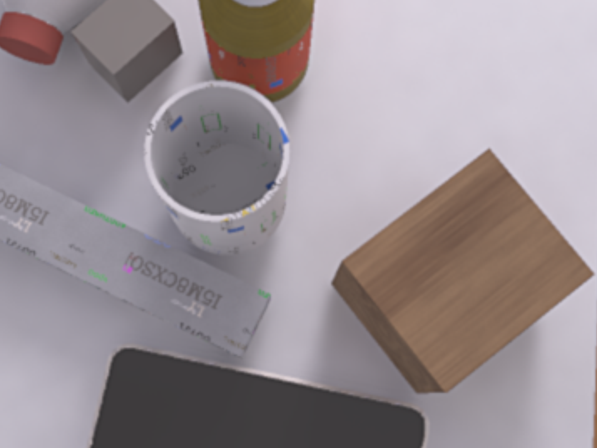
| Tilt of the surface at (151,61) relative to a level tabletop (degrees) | 90 |
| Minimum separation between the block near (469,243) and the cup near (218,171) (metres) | 0.04 |
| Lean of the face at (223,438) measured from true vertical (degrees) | 90 |
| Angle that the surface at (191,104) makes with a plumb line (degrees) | 0 |
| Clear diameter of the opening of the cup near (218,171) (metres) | 0.05 |
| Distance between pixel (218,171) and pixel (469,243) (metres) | 0.14 |
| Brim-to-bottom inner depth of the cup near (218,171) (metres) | 0.08 |
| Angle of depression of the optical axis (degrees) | 79 |
